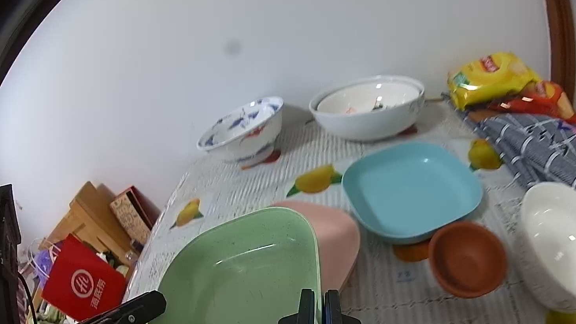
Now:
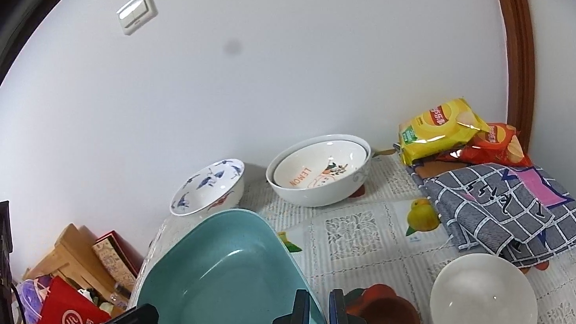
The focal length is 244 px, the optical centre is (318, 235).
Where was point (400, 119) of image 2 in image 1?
[447, 68]
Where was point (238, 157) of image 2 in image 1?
[276, 93]
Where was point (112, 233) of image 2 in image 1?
[132, 188]
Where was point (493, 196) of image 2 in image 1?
[553, 142]
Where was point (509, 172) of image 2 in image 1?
[563, 124]
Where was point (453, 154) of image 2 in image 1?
[503, 105]
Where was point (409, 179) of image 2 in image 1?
[463, 123]
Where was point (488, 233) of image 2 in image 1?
[561, 166]
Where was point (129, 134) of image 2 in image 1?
[155, 78]
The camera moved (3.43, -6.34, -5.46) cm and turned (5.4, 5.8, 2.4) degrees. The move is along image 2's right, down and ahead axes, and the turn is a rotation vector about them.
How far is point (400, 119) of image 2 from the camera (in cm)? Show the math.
Same point in image 1: (447, 68)
Lens distortion: too large to triangulate
Depth ≈ 47.9 cm
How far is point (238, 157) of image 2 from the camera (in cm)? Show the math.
Same point in image 1: (276, 93)
Lens distortion: too large to triangulate
Depth ≈ 52.1 cm
